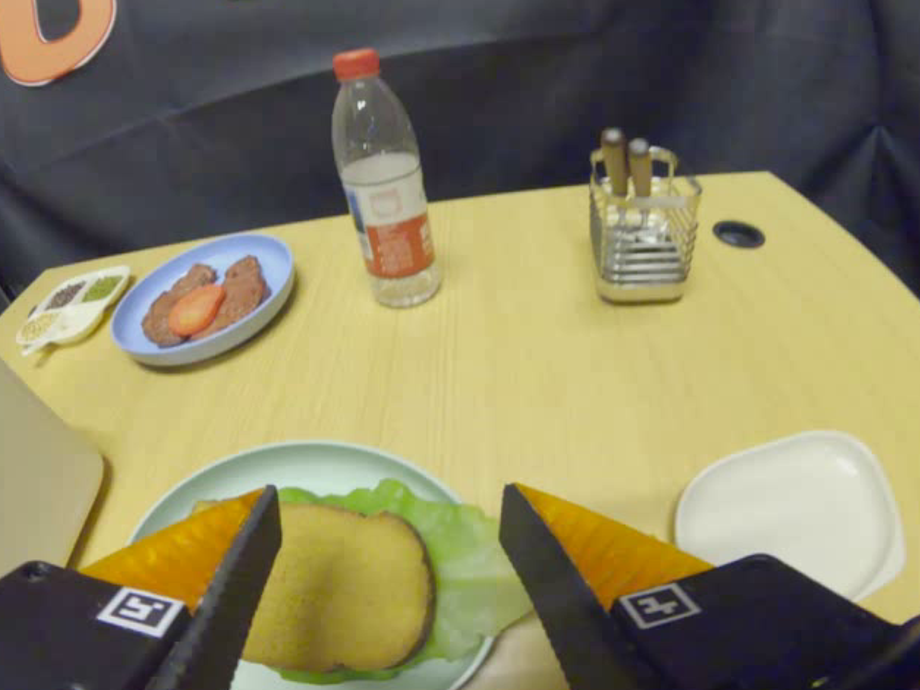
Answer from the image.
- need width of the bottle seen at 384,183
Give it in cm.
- approximately 6.2 cm
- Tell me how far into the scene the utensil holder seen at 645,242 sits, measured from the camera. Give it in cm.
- approximately 32.8 cm
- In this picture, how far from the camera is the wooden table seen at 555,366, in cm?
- approximately 31.4 cm
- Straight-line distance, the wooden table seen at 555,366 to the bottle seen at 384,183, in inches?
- approximately 7.7 in
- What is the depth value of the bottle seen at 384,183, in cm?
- approximately 34.5 cm
